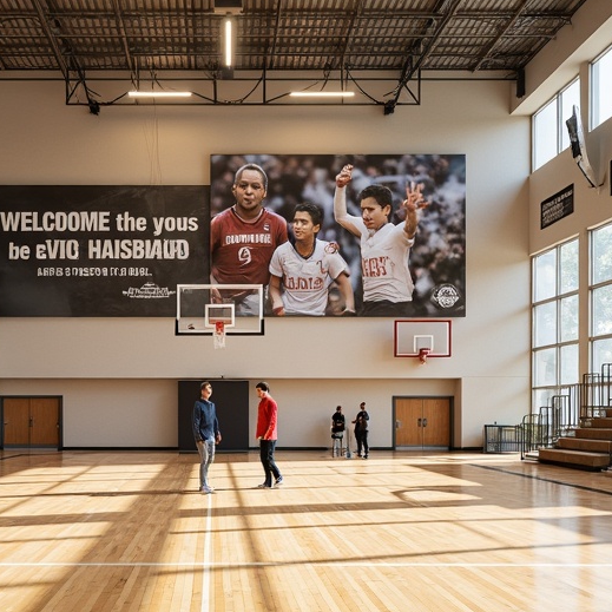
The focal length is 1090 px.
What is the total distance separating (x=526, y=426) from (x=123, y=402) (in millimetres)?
12187

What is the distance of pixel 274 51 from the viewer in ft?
107

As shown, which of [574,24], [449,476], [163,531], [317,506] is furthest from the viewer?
[574,24]

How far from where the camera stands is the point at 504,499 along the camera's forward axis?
1679 cm

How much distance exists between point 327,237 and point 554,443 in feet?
32.0

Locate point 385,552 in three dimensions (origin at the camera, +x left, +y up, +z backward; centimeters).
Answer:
(-75, -237, -1082)

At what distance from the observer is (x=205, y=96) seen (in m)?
33.8

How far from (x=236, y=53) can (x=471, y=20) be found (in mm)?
7012

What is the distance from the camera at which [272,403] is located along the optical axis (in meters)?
17.4

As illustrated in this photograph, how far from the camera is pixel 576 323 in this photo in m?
31.5

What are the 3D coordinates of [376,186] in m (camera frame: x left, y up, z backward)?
(-2.18, 3.72, -34.05)

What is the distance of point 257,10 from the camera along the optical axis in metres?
29.3

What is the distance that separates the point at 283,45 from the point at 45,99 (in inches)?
304

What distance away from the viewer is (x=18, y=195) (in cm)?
3298

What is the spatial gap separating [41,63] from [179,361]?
10240mm

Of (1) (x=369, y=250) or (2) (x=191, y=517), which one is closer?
(2) (x=191, y=517)

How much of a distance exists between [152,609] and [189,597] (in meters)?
0.54

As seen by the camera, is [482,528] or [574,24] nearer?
[482,528]

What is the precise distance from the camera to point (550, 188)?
32779 mm

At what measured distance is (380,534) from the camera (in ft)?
40.2

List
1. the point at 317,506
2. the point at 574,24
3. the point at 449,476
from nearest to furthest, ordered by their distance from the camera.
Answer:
the point at 317,506, the point at 449,476, the point at 574,24

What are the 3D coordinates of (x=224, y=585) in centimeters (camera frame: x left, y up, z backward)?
(65, -220, -871)

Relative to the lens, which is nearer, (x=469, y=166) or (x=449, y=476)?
(x=449, y=476)
